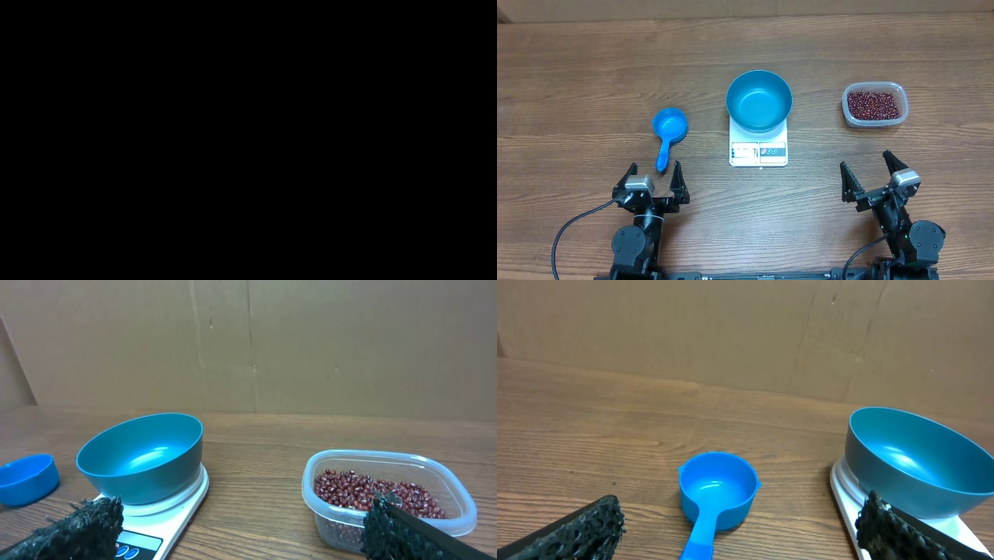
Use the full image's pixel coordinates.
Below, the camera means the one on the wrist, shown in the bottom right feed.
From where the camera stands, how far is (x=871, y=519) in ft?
0.305

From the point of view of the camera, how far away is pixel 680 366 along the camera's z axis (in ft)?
1.964

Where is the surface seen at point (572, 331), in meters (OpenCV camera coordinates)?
(-0.386, -0.197, 0.553)

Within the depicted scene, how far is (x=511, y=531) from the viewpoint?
0.239 metres

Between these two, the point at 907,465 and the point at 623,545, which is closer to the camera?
the point at 623,545

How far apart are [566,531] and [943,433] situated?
0.423 meters

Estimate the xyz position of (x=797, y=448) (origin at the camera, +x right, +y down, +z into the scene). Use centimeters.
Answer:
(8.6, 4.9, 43.2)

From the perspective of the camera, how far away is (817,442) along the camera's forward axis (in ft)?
1.515

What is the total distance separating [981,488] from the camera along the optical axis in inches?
11.05

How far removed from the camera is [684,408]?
49.4 centimetres

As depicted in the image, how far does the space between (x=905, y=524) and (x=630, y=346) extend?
0.622 metres

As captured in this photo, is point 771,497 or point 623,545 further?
point 771,497

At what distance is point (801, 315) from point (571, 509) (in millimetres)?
526

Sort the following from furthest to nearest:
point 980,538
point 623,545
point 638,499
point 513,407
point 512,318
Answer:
point 512,318 > point 513,407 > point 980,538 > point 638,499 > point 623,545

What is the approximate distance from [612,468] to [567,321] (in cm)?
41.0

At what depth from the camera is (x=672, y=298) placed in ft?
1.726

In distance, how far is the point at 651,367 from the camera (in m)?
0.598
